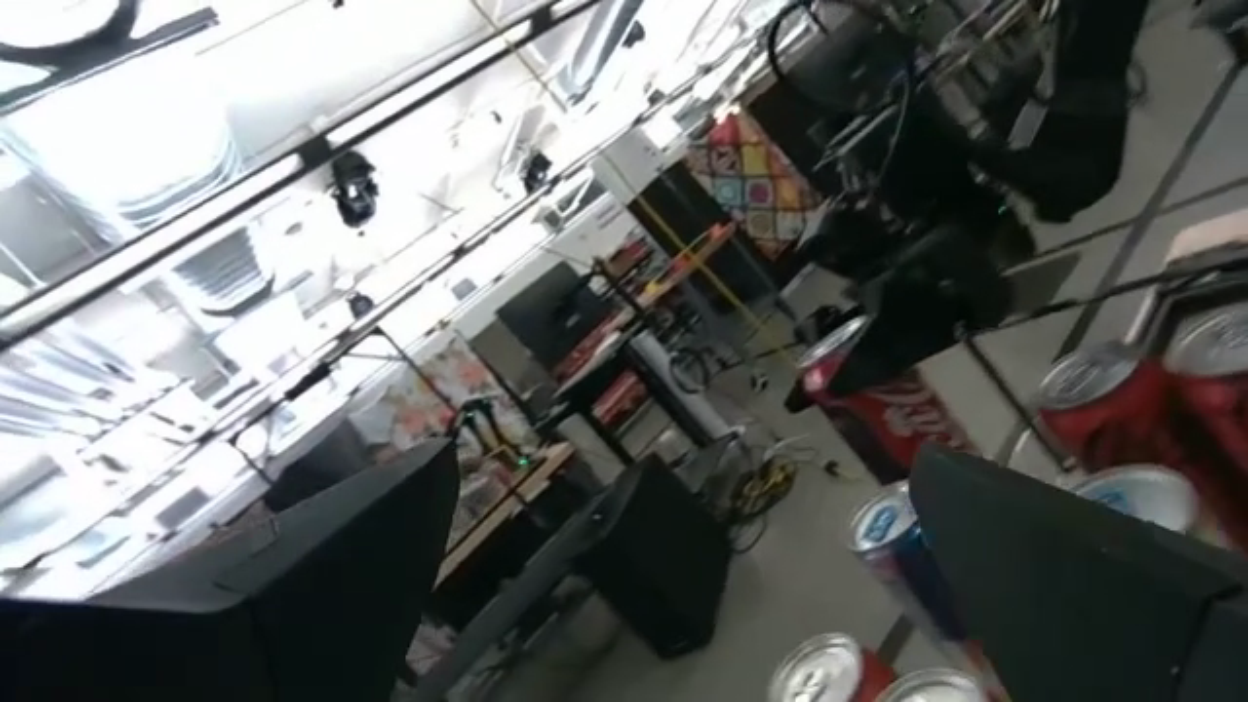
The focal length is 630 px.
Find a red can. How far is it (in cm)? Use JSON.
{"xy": [894, 416], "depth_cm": 38.8}
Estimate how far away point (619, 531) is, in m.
2.330
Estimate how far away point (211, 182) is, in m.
2.639
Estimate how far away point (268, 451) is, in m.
3.998
